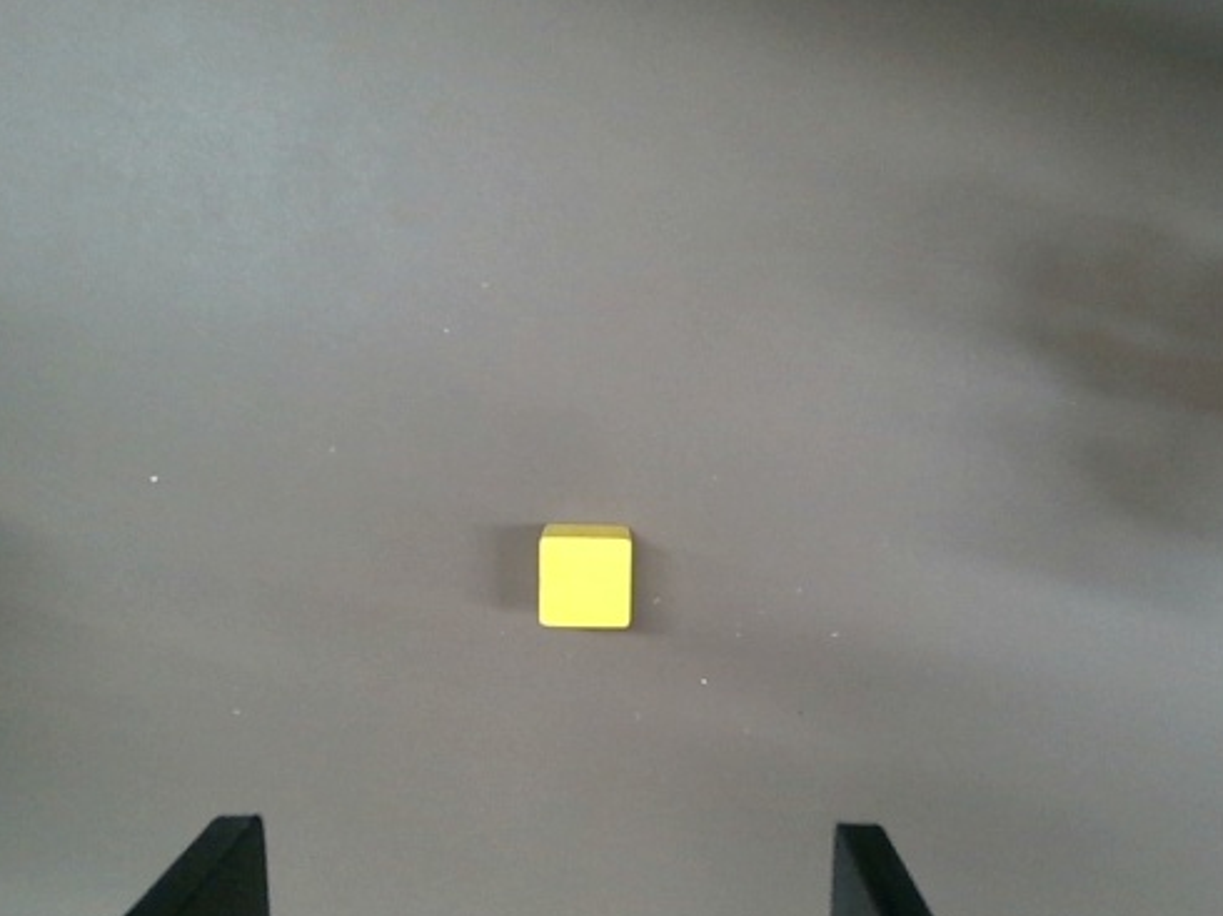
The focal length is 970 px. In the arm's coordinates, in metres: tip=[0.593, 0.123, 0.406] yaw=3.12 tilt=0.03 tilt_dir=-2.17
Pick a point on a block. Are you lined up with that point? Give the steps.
Block: at (587, 580)
Spot straight below the gripper: (586, 544)
Offset right in the image: about 0.000 m
Offset up in the image: about -0.020 m
Image right, in the arm's axes = (cos(yaw), sin(yaw)) = (cos(3.12), sin(3.12)) = (-1.000, 0.022)
Image up, in the arm's axes = (-sin(yaw), cos(yaw)) = (-0.022, -1.000)
Move = offset right * image right + offset up * image up = 0.000 * (-1.000, 0.022) + (-0.020) * (-0.022, -1.000) = (0.000, 0.020) m
Target = tip + move = (0.593, 0.123) + (0.000, 0.020) = (0.593, 0.143) m
Distance to move = sqrt(0.000^2 + 0.020^2) = 0.02000 m
Lined up (within 0.02 m)? 0.02000 >= 0.02, so no
